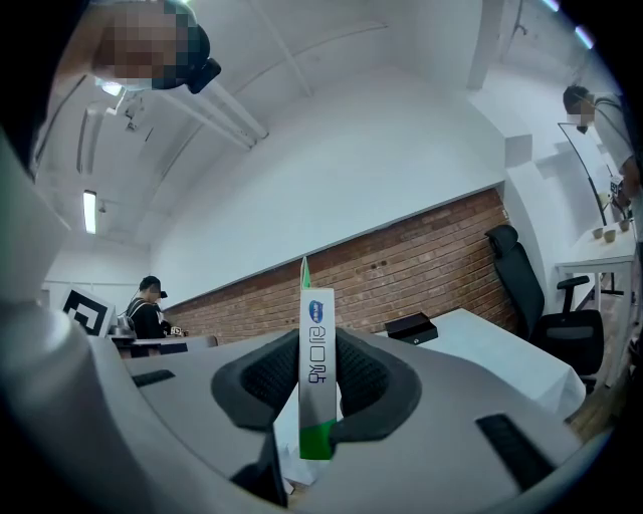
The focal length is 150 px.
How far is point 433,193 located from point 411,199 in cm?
14.8

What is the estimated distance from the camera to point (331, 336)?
0.096 m

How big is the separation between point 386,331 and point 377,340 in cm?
99.2

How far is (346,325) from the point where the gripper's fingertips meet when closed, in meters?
1.014

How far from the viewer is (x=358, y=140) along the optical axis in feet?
3.091

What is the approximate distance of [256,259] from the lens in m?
1.151

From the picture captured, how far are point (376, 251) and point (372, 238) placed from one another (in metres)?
0.093

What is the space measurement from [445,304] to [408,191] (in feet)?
2.474

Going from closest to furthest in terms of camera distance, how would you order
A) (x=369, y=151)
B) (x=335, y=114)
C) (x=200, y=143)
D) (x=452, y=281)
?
1. (x=452, y=281)
2. (x=369, y=151)
3. (x=335, y=114)
4. (x=200, y=143)

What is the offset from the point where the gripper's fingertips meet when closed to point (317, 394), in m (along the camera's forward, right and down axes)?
(-0.029, 0.005, 0.038)

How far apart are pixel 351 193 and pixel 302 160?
1.696ft

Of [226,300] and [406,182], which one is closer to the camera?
[406,182]

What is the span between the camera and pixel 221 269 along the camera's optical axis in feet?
4.278

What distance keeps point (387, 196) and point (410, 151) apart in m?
0.389

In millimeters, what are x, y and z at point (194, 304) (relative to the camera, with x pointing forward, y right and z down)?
(1710, -1775, 710)

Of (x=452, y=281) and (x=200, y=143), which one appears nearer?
(x=452, y=281)

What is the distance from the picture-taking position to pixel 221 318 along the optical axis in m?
1.464

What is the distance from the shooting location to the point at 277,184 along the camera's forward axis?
115.0 centimetres

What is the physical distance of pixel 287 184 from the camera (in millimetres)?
1115

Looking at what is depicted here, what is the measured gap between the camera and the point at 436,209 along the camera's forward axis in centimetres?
85.1

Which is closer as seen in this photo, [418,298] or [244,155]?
[418,298]

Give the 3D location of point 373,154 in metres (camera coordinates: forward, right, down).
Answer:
(0.897, 0.362, -0.691)

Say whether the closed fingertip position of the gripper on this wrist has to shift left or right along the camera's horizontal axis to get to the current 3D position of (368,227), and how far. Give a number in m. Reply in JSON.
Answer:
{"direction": "right", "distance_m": 0.294}

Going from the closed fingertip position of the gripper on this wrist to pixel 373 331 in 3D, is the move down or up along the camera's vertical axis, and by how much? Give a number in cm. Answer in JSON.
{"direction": "down", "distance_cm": 47.0}

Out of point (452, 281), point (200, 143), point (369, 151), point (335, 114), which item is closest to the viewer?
point (452, 281)

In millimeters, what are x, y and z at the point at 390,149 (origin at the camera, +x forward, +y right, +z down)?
(857, 477, -721)

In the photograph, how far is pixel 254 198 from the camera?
1.227 meters
